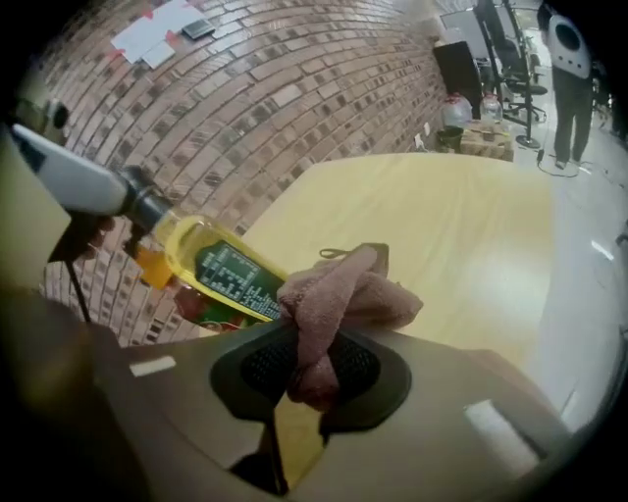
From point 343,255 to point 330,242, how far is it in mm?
37

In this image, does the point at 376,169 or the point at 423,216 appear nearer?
the point at 423,216

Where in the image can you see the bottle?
[187, 244]

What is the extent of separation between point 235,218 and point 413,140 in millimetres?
1204

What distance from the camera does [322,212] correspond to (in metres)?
0.28

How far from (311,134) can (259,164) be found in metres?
0.23

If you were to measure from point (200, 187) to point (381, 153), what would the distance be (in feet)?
2.76

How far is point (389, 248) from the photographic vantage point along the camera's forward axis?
15.4 cm

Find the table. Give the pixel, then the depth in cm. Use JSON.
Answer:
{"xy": [442, 217], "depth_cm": 13.1}

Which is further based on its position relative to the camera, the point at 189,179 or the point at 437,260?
the point at 189,179

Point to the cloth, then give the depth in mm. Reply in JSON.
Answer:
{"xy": [344, 295], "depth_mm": 84}

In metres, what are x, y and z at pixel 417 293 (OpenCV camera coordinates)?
(0.090, 0.042, 0.111)

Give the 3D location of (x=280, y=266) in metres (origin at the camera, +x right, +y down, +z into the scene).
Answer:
(-0.059, 0.036, 0.256)

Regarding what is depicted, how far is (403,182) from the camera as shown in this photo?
0.19m

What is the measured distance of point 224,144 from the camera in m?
0.36

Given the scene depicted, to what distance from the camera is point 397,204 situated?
180 mm

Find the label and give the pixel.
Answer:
[231,273]

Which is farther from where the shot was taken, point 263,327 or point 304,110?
point 304,110

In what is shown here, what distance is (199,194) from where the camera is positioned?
383 millimetres

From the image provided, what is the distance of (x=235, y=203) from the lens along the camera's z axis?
0.45 m

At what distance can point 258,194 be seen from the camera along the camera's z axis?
0.48 meters
